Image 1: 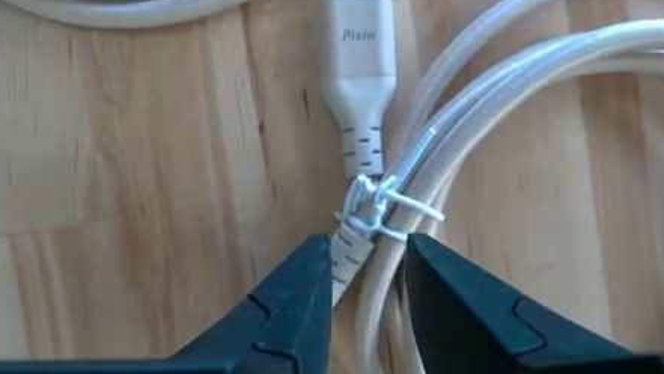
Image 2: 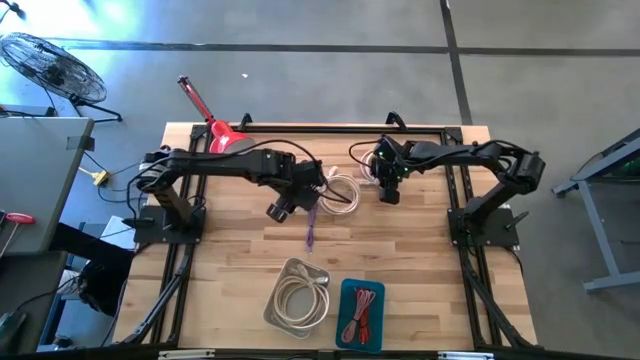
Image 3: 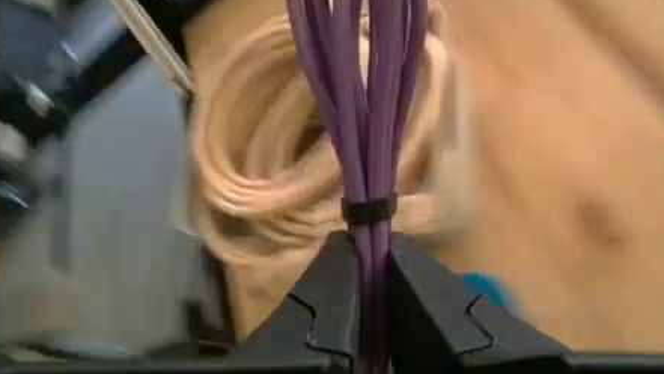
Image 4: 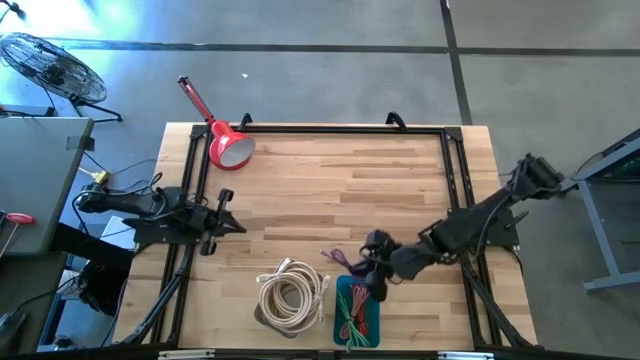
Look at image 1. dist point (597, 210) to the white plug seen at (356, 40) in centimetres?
8.4
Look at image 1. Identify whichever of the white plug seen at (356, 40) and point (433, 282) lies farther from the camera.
white plug seen at (356, 40)
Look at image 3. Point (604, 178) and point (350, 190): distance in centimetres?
23.4
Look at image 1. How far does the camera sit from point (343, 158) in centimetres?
12.8
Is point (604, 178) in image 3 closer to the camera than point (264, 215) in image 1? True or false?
False.
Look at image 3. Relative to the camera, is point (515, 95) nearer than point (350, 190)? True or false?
False.
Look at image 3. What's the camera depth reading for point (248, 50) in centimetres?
34.0
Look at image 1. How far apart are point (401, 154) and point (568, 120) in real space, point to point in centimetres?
5.1
